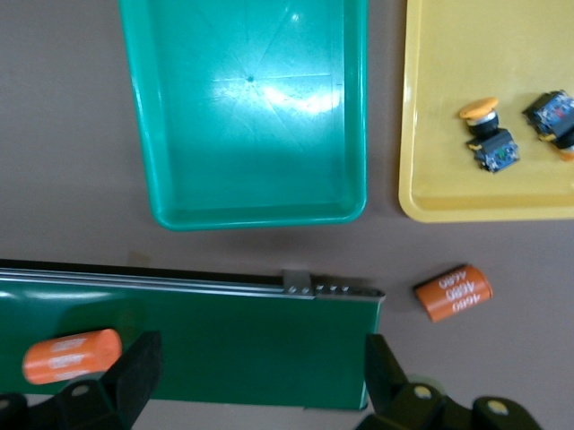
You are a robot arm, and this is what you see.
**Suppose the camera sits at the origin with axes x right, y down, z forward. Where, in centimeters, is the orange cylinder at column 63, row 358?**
[-24.6, 15.5, 37.3]

